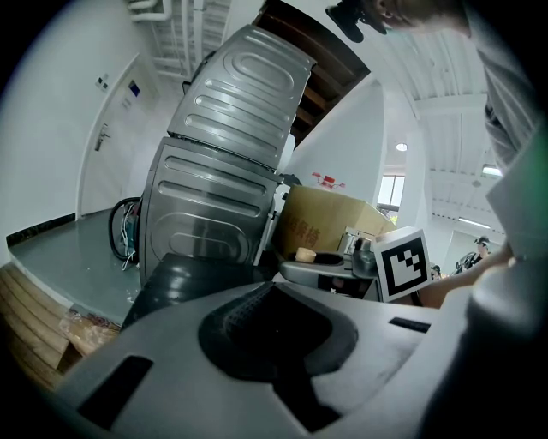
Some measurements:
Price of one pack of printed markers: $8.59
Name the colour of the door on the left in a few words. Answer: White
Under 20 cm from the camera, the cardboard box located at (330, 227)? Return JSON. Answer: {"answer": false}
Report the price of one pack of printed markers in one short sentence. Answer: One pack of printed markers costs $8.59.
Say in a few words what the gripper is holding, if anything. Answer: Nothing that can be seen
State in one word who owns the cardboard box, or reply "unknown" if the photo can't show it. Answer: Unknown
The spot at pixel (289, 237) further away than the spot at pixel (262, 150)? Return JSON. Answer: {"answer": true}
